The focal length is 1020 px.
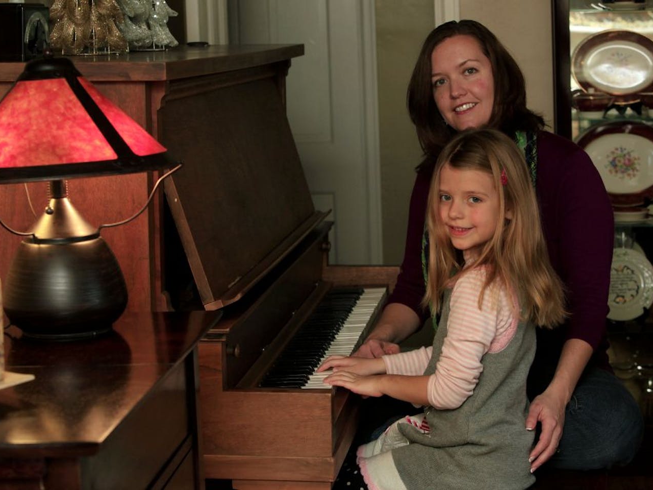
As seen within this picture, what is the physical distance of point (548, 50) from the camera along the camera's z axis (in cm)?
383

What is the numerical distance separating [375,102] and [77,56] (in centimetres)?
260

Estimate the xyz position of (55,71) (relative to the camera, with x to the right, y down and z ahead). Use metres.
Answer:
(-0.43, -0.27, 1.61)

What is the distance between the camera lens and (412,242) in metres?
2.66

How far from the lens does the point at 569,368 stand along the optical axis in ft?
7.18

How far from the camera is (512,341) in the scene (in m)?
2.00

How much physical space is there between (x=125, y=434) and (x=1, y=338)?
0.22m

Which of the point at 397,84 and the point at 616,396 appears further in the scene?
the point at 397,84

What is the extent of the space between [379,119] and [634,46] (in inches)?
55.4

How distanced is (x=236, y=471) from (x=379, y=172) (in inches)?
116

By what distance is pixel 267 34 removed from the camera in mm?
4658

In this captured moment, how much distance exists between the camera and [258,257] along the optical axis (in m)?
2.42

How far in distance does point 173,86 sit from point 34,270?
0.56 metres

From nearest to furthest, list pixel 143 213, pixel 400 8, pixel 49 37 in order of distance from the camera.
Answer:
pixel 143 213
pixel 49 37
pixel 400 8

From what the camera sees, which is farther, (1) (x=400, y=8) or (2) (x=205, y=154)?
(1) (x=400, y=8)

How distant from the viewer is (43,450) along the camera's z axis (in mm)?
1214

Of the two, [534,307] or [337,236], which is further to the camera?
[337,236]

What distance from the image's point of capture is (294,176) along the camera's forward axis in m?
3.05

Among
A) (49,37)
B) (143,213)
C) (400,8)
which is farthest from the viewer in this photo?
(400,8)

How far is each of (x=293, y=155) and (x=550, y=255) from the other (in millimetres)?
966

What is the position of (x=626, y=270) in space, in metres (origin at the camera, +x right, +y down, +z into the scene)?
(1.10, 0.09, 3.76)

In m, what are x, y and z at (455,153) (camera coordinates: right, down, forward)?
(0.26, -0.18, 2.07)

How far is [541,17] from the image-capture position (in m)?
3.82
